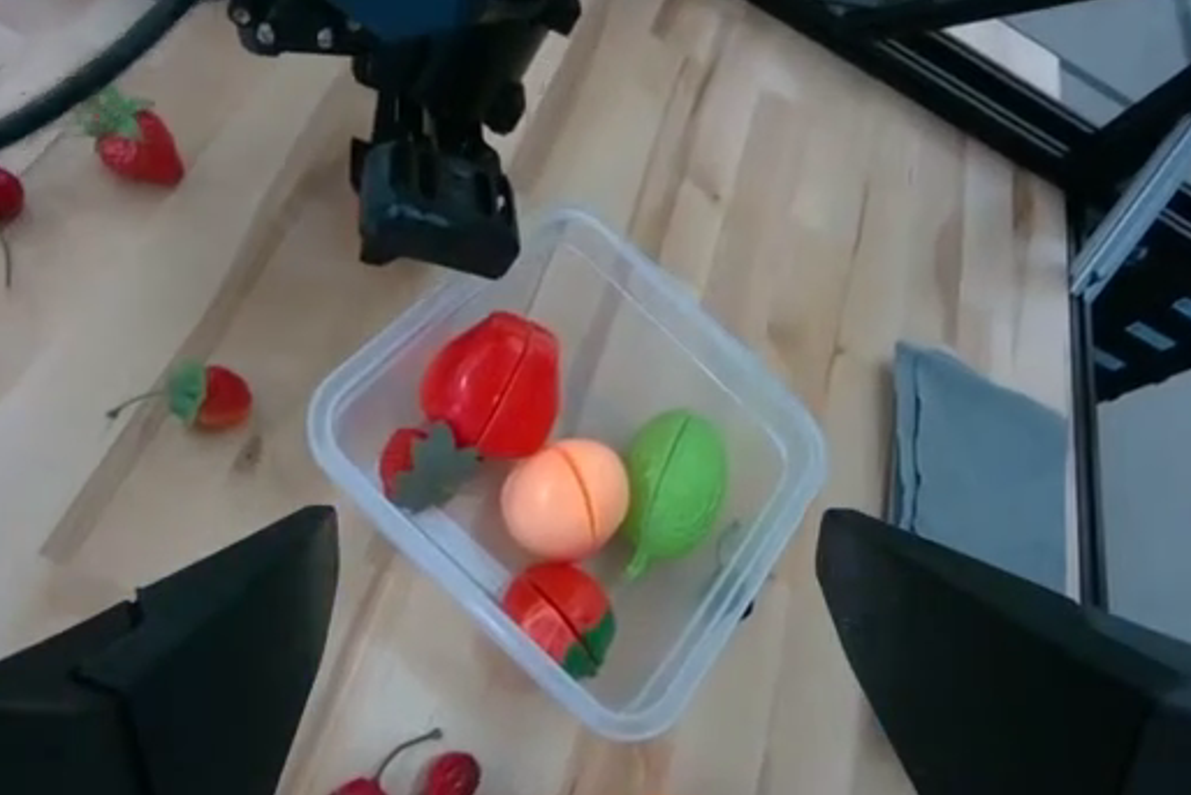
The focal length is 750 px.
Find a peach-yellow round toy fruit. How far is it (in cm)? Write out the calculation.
Pixel: (566, 490)
Edge pixels: (521, 544), (613, 452)
Size in pixels = √((613 − 521)² + (544 − 452)²) = 130 px
Real size ≈ 5.2 cm
Distance from the camera = focal length × real size ÷ size in pixels = 750 × 5.2 ÷ 130 = 30.0 cm
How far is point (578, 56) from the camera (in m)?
0.472
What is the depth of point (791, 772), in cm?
33.3
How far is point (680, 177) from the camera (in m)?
0.459
